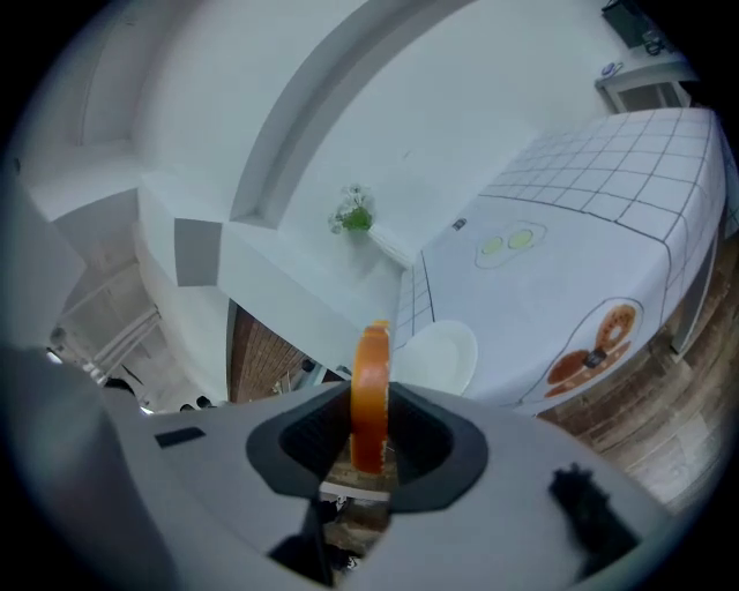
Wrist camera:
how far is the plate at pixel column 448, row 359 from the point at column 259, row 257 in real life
69.5 centimetres
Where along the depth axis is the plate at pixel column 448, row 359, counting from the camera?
20.9 centimetres
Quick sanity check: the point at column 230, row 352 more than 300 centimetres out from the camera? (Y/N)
N
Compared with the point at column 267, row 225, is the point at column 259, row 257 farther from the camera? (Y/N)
N
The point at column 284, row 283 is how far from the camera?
63.3 centimetres
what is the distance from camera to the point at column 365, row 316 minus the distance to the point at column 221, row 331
-34.8 centimetres
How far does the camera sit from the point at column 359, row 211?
54.6 centimetres
